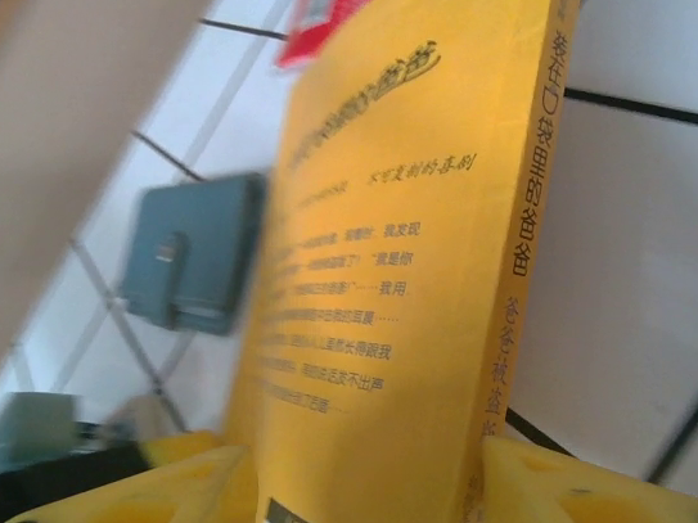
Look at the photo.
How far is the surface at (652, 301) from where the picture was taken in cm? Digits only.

13.3

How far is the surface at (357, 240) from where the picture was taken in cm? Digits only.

14.3

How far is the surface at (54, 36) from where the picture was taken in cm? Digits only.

38.8

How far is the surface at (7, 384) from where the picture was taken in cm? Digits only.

40.1

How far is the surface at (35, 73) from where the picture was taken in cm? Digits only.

38.9

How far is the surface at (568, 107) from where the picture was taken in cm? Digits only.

17.0

